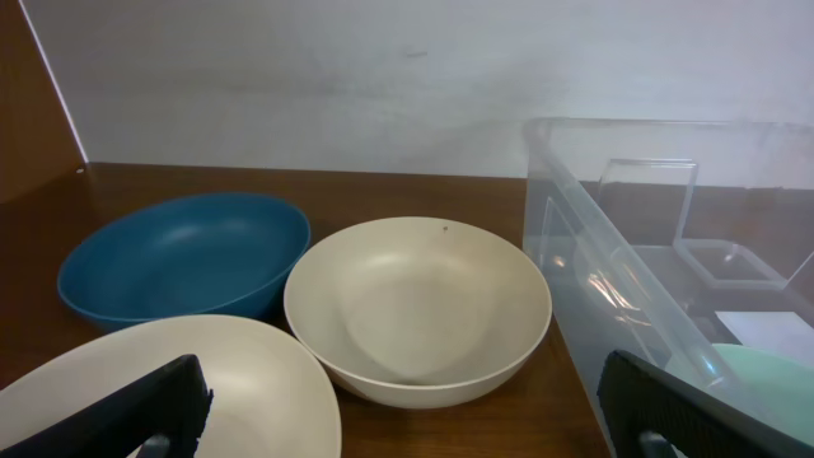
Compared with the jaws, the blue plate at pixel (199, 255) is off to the left.
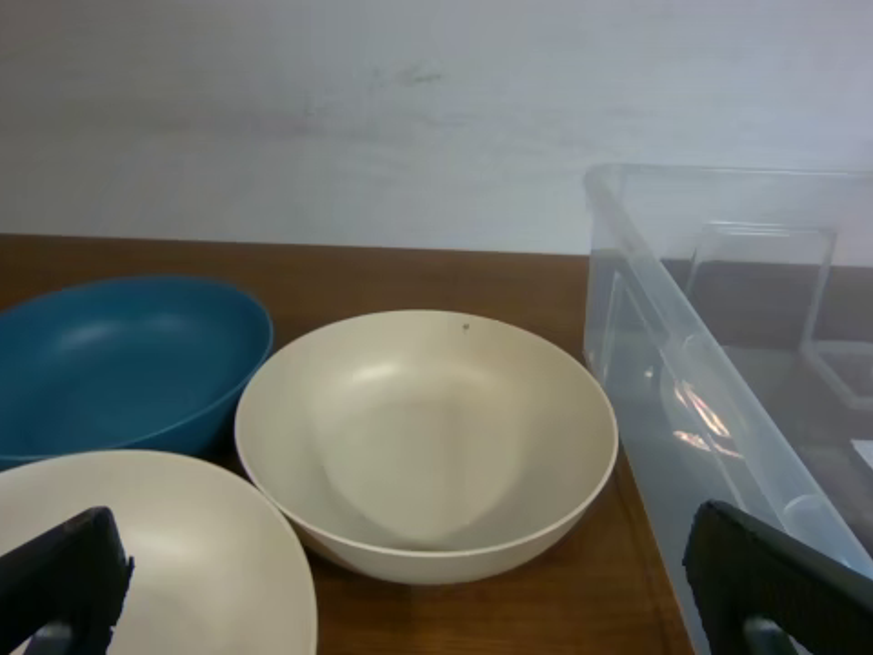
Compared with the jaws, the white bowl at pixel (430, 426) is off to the right.
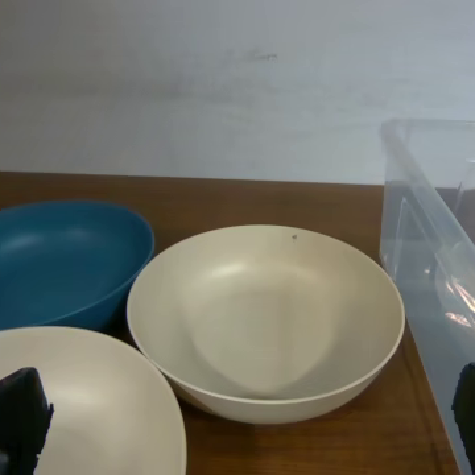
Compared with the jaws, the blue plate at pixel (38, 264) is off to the left.
